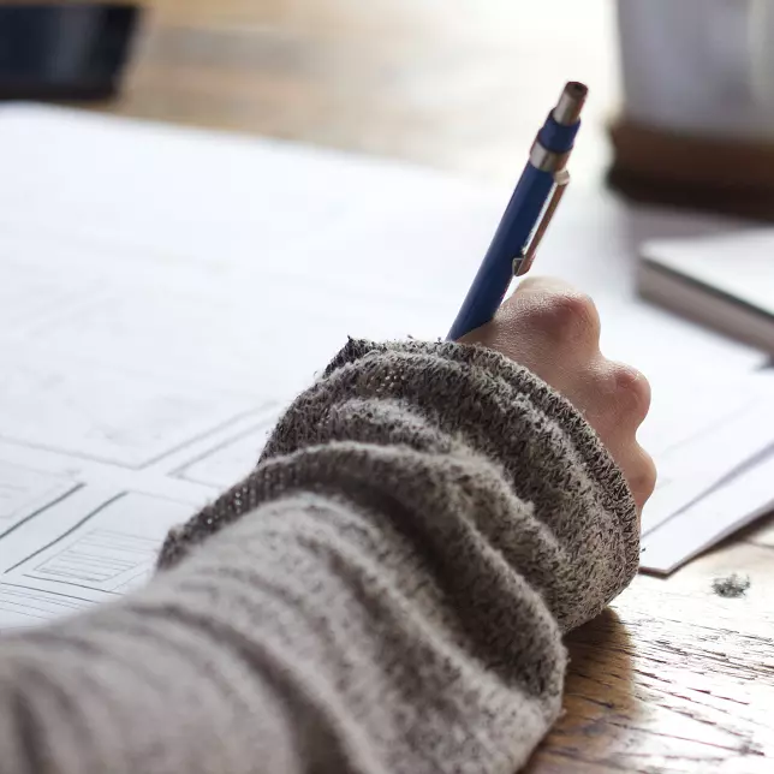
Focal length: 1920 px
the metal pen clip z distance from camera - 60 centimetres
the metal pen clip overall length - 4 centimetres
